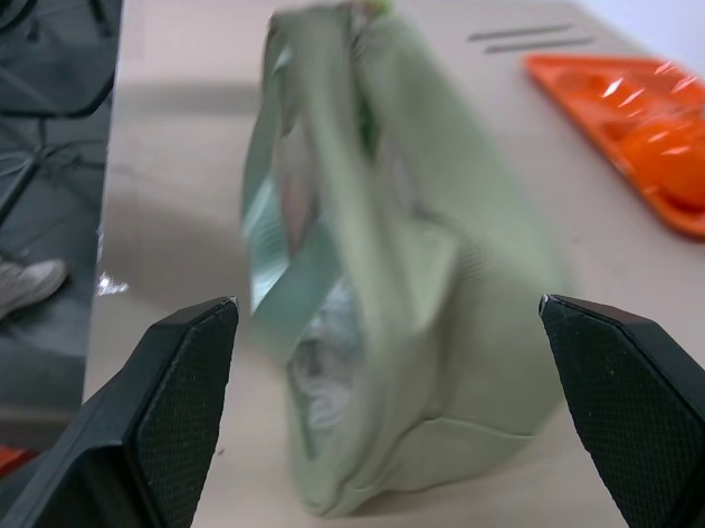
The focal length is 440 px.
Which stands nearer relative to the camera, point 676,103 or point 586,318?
point 586,318

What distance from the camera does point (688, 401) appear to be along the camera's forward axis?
0.199 feet

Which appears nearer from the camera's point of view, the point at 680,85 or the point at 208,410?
the point at 208,410

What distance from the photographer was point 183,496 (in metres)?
0.07

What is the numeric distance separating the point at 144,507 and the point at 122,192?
0.32 m

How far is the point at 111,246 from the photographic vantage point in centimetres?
29.3

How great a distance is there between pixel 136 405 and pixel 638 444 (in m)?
0.08

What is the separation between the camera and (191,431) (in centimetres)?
7.2

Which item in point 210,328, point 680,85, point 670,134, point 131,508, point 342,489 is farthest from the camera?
point 680,85

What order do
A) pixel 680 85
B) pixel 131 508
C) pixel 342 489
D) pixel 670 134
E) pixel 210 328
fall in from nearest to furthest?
1. pixel 131 508
2. pixel 210 328
3. pixel 342 489
4. pixel 670 134
5. pixel 680 85

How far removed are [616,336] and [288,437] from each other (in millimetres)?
189

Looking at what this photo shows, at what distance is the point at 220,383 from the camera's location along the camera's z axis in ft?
0.29

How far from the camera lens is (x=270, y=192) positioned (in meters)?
0.23

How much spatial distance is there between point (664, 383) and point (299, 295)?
0.14 m

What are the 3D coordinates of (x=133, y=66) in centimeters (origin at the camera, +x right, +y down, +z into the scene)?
(-23.5, -21.2, 46.5)

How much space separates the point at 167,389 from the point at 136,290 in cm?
24.6

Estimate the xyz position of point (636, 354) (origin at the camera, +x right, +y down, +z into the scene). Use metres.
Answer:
(0.046, 0.015, 0.071)

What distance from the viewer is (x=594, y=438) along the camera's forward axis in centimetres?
8.2

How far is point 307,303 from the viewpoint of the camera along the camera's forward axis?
0.620 ft

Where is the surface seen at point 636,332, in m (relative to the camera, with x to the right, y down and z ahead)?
(0.048, 0.012, 0.075)

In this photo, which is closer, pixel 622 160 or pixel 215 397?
pixel 215 397

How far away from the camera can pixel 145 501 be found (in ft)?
0.20
